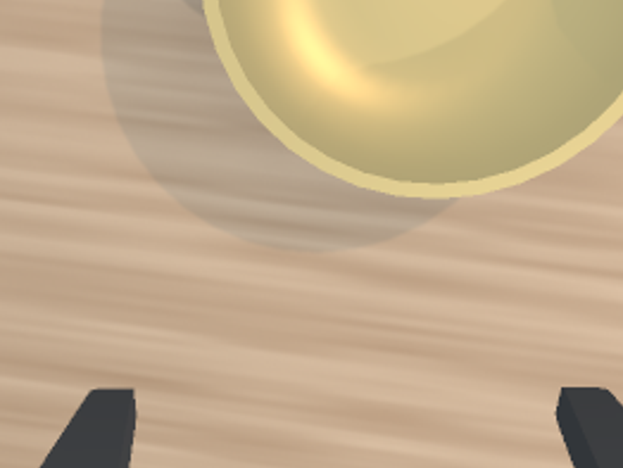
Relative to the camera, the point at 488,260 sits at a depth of 20.8 cm.
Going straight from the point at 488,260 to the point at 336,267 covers 3.4 cm.
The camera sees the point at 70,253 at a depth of 20.8 cm.
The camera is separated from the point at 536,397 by 21.7 cm.
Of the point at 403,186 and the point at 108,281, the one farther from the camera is the point at 108,281.
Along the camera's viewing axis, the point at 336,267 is 20.8 cm out.
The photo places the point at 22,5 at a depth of 19.3 cm.
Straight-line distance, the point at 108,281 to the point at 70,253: 1.1 cm.
